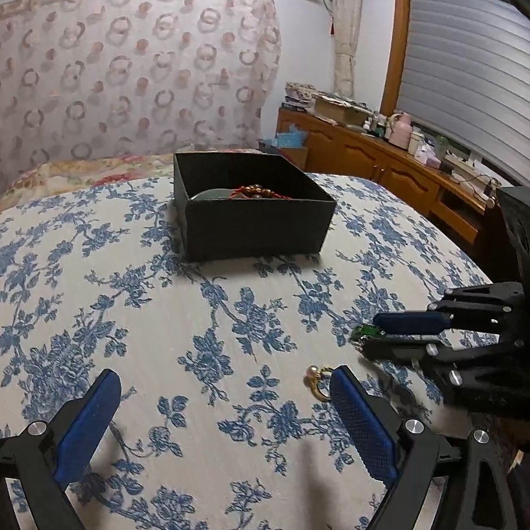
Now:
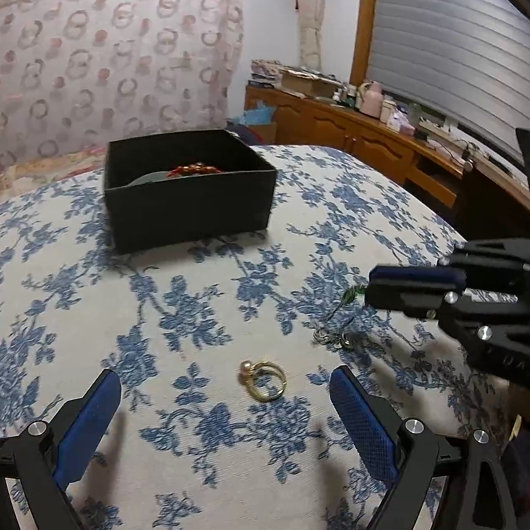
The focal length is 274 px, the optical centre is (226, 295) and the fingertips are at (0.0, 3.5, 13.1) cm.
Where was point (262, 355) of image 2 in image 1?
[322, 362]
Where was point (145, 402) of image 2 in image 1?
[223, 398]
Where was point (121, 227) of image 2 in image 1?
[193, 237]
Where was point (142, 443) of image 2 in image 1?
[220, 435]
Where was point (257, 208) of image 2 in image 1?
[316, 234]
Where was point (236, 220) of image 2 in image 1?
[296, 242]
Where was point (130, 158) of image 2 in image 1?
[196, 173]
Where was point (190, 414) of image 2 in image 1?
[263, 410]
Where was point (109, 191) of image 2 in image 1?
[183, 202]
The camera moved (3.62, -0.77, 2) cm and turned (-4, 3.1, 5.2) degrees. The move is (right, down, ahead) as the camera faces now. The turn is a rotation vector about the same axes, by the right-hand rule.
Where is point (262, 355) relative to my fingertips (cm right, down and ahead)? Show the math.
Same point in image 1: (322, 362)
Lens distortion: too large to triangulate
Depth by eye: about 15.2 cm
Right of the camera: about 2.0 cm
Down from the camera: about 3.5 cm
Offset = (right, down, depth) - fingertips = (2.0, 3.5, 15.2) - (0.0, 3.5, 13.1) = (2.0, 0.0, 2.1) cm
Between the fingers? no
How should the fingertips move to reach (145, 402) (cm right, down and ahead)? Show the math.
Same point in image 1: (223, 398)
Lens distortion: too large to triangulate
Depth by eye: about 12.8 cm
Right of the camera: about -4.1 cm
Down from the camera: about 5.5 cm
Offset = (right, down, depth) - fingertips = (-4.1, 5.5, 12.8) - (0.0, 3.5, 13.1) = (-4.1, 2.0, -0.3) cm
Between the fingers? no
